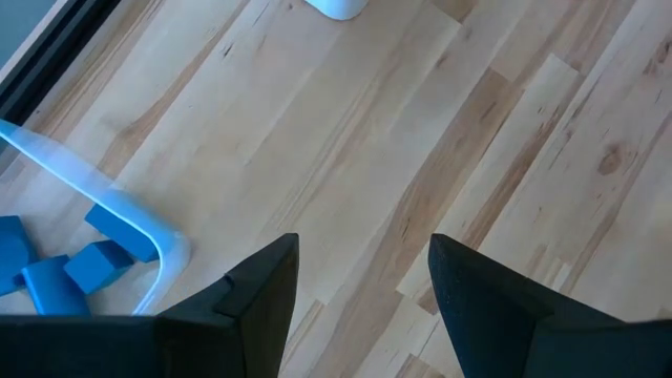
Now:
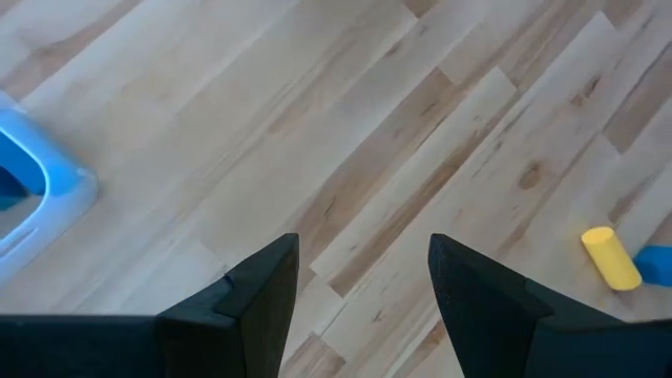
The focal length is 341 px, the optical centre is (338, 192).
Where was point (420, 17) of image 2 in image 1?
[462, 21]
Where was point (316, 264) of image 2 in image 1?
[402, 285]
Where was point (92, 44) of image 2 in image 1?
[165, 115]
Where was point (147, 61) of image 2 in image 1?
[214, 120]
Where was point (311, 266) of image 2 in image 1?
[398, 288]
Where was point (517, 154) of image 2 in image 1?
[591, 139]
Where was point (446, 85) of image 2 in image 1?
[502, 84]
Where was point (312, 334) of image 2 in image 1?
[410, 355]
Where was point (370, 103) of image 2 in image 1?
[428, 117]
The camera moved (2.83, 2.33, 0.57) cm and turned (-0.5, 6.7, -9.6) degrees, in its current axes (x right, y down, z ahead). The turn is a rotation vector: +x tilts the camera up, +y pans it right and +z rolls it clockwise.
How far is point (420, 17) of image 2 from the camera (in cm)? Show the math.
Same point in image 1: (462, 21)
Lens distortion: small
Without the rotation = (462, 21) rotated by (0.5, -6.7, 9.6) degrees = (445, 43)
Parallax in y = 43 − 17 = 26 px
Pixels from centre = 43 − 192 = -149 px
Depth = (focal length × move down − pixels from centre × move ahead) / parallax = (341 × 2.33 − (-149) × 0.57) / 26 = (794.53 − (-84.93)) / 26 = 879.46 / 26 = 33.8 cm
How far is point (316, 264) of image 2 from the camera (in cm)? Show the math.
Same point in image 1: (402, 285)
Lens distortion: small
Without the rotation = (402, 285) rotated by (0.5, -6.7, 9.6) degrees = (346, 287)
Parallax in x = 346 − 316 = 30 px
Pixels from centre = 346 − 338 = 8 px
Depth = (focal length × move right − pixels from centre × move ahead) / parallax = (341 × 2.83 − 8 × 0.57) / 30 = (965.03 − 4.56) / 30 = 960.47 / 30 = 32.0 cm
